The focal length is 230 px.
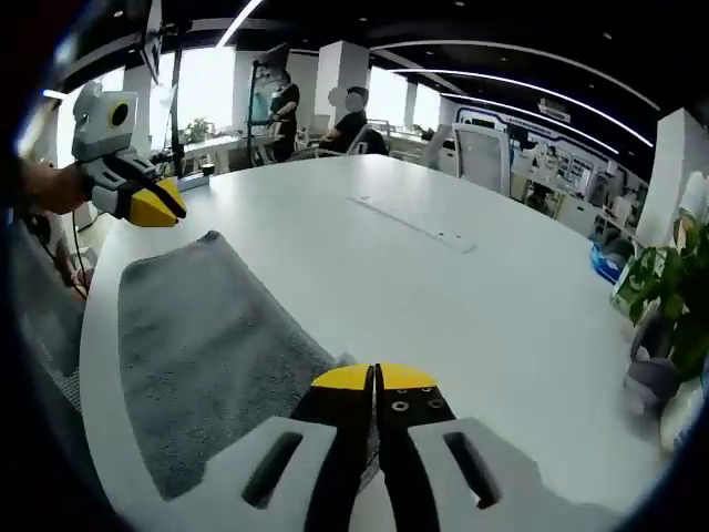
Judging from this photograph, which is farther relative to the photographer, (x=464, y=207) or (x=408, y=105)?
(x=408, y=105)

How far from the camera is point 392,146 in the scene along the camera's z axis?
2.909 metres

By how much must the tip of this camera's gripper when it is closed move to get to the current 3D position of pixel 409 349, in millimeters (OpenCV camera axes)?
(27, 28, 73)

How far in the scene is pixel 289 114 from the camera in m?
2.078

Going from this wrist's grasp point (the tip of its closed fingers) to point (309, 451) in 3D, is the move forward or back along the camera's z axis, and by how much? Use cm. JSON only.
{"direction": "back", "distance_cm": 8.4}

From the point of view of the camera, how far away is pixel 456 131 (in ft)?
3.569

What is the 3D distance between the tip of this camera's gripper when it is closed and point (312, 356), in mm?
74

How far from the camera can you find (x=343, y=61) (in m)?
3.179

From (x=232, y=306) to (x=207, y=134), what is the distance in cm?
326.2

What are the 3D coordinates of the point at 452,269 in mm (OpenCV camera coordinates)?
(120, 16, 315)

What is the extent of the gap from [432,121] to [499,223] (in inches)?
250.92

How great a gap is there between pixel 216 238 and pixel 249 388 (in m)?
0.233

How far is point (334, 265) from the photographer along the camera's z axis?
29.6 cm

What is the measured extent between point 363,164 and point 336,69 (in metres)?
3.952

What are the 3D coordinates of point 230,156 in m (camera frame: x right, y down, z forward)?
(-1.574, -1.176, 2.208)

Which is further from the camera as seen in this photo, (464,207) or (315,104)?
(315,104)

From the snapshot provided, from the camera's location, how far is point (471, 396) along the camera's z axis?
16.0cm

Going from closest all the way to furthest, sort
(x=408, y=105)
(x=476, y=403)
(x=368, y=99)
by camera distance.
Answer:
(x=476, y=403)
(x=368, y=99)
(x=408, y=105)

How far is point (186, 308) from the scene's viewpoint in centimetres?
18.4

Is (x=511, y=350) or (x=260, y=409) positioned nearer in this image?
(x=260, y=409)

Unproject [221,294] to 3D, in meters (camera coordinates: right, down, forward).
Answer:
(-0.152, 0.038, 0.210)

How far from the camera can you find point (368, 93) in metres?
1.965

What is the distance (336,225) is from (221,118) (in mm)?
4552

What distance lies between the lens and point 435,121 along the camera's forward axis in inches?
217.51

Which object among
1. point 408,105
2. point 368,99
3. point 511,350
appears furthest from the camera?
point 408,105

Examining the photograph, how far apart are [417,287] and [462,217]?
0.973 ft

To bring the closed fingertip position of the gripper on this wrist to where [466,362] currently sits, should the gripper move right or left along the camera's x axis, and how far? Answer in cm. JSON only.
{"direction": "right", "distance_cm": 8.2}
